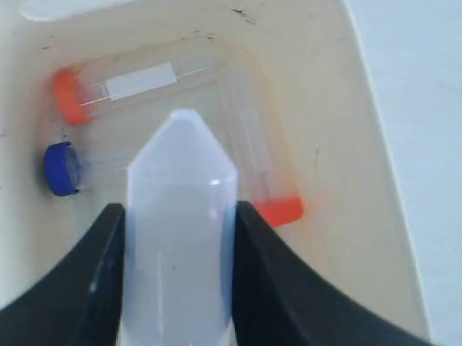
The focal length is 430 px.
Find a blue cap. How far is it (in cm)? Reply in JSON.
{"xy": [62, 166], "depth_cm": 26.6}
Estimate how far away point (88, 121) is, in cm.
28.5
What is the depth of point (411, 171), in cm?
28.2
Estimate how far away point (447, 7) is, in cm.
28.6
